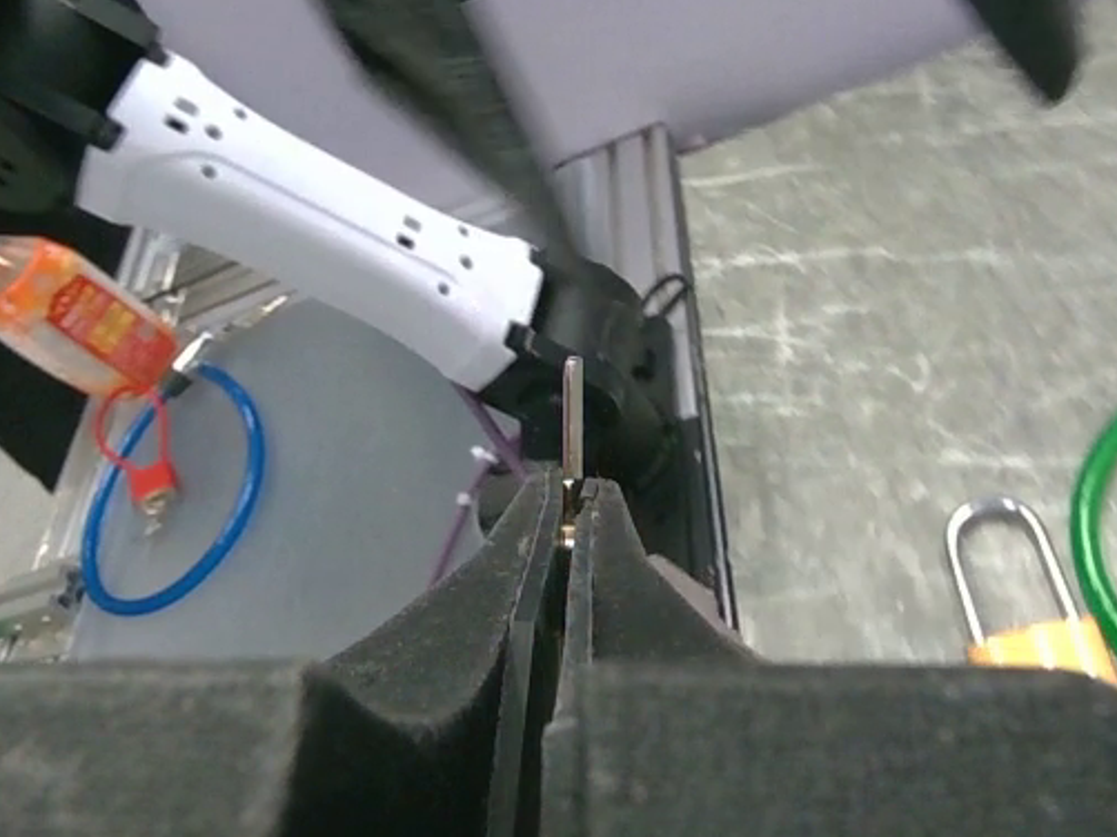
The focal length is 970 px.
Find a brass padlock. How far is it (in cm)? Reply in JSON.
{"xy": [1049, 637], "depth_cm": 40.8}
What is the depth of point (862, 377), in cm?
54.4
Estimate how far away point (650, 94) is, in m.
0.731
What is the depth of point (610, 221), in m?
0.713
